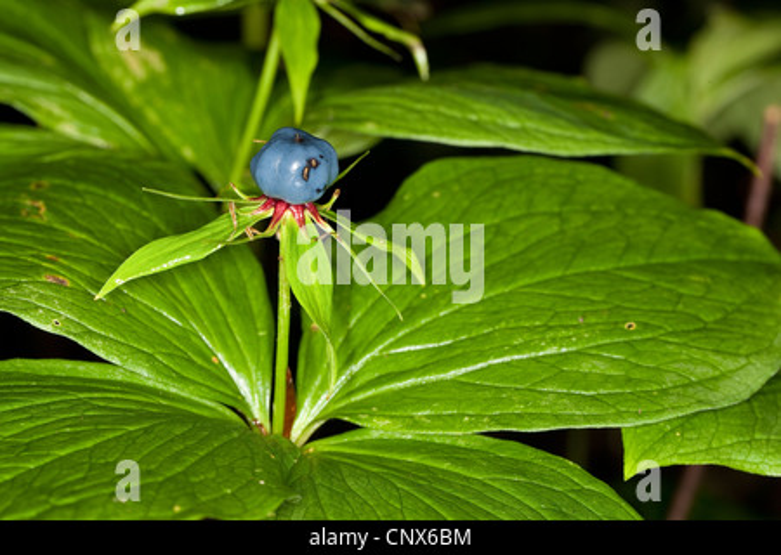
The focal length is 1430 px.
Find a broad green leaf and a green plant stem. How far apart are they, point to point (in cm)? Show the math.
Broad green leaf: pixel (509, 115), depth ≈ 27.1 cm
Green plant stem: pixel (282, 351), depth ≈ 21.9 cm
Difference in the image plane ≈ 5.8 cm
Depth difference = 27.1 - 21.9 = 5.2 cm
Total distance = sqrt(difference in the image plane^2 + depth difference^2) = sqrt(5.8^2 + 5.2^2) = 7.8 cm
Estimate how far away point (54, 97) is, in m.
0.30
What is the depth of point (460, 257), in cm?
24.9
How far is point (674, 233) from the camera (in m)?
0.26
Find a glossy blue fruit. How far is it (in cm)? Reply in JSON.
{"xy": [295, 167], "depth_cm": 19.9}
